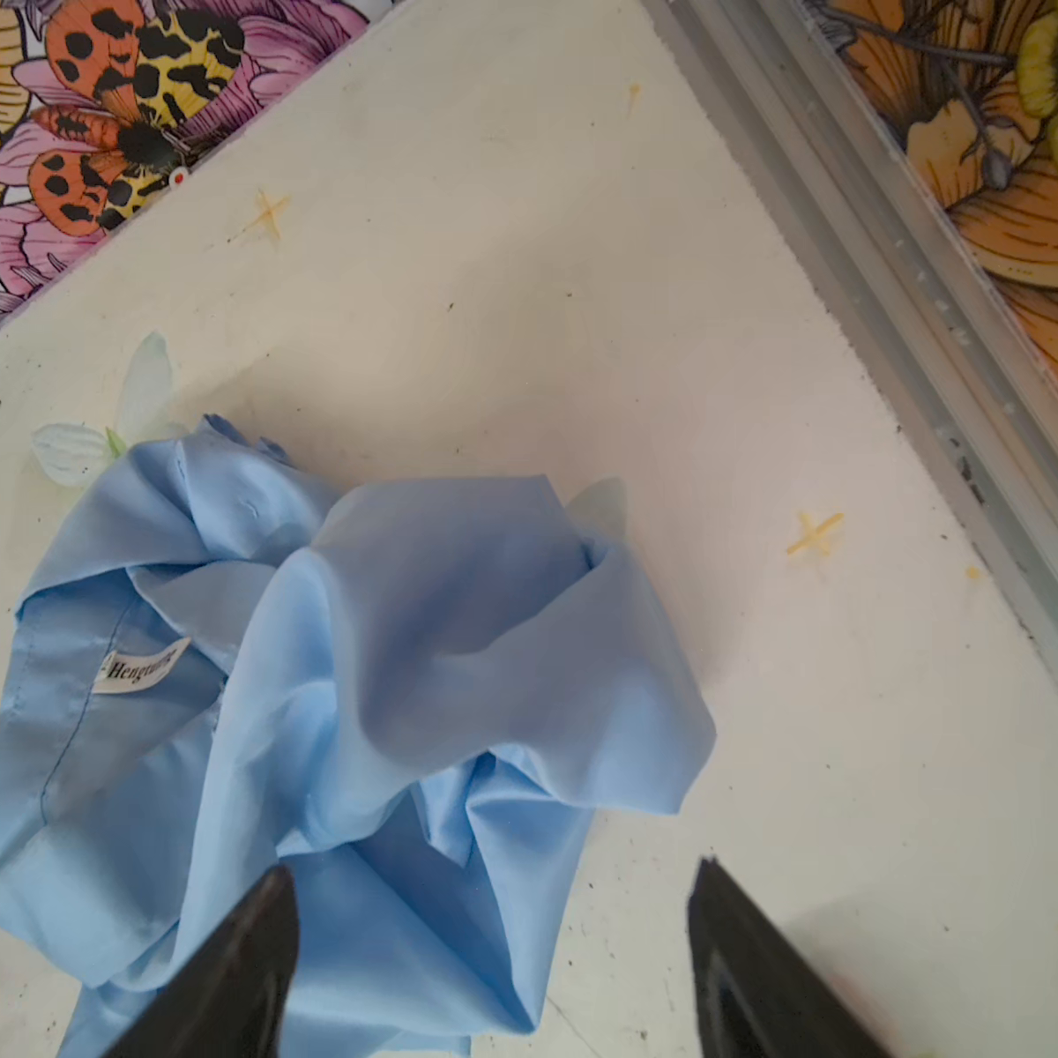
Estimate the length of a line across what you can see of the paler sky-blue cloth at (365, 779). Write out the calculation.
Real size ≈ 20.8 cm
Opposite edges: (0, 711), (589, 821)
Apparent size = √((589 − 0)² + (821 − 711)²) = 599 px
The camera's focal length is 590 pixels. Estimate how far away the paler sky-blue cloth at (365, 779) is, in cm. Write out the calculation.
Depth = focal length × real size / apparent size = 590 × 20.8 / 599 = 20.5 cm
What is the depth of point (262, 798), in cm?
15.7
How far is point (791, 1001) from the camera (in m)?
0.064
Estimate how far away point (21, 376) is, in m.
0.355
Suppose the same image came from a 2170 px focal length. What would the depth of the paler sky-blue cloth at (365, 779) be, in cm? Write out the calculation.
Depth = focal length × real size / apparent size = 2170 × 20.8 / 599 = 75.4 cm
